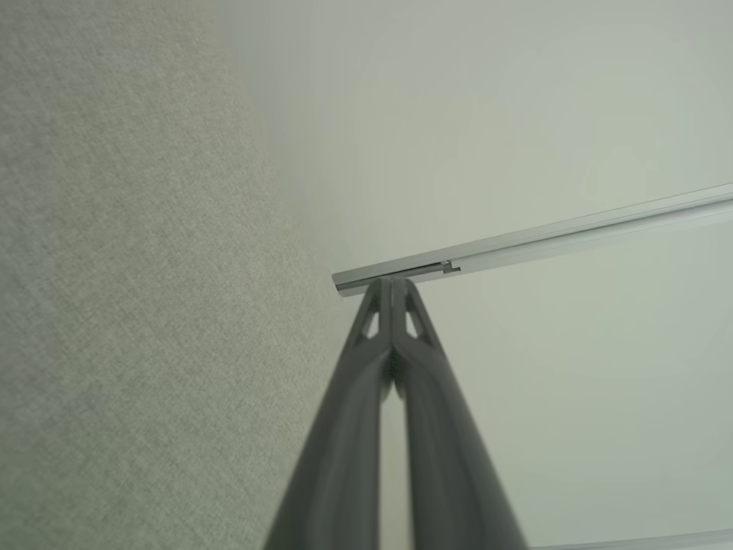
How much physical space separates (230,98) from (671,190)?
707 mm

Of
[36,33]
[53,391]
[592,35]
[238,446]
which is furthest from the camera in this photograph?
[592,35]

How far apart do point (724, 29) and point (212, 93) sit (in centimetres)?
72.0

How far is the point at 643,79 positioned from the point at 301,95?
555mm

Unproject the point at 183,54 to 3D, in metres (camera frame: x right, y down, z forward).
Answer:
(-0.135, -0.163, 0.280)

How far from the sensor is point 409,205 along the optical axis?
698mm

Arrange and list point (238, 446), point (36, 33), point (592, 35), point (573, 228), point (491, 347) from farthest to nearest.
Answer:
point (491, 347)
point (573, 228)
point (592, 35)
point (238, 446)
point (36, 33)

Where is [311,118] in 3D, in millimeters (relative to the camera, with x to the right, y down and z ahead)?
(-94, -273, 654)

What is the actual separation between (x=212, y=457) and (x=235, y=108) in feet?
0.906

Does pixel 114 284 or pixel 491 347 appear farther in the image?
pixel 491 347

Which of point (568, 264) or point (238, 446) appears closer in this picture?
point (238, 446)

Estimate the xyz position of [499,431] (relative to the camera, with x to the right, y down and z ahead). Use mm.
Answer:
(333, 392, 923)

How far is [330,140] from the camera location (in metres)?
0.666

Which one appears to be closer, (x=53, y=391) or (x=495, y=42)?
(x=53, y=391)

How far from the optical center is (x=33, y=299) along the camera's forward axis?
15.1 cm

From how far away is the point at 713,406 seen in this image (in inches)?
30.68

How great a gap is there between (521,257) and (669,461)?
27.33 inches

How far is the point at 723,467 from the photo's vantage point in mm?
848

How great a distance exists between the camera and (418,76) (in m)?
0.597

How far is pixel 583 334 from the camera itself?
2.496 feet

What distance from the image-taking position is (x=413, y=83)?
0.603 m

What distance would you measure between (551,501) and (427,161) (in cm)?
98.8

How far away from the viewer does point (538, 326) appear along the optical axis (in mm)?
772
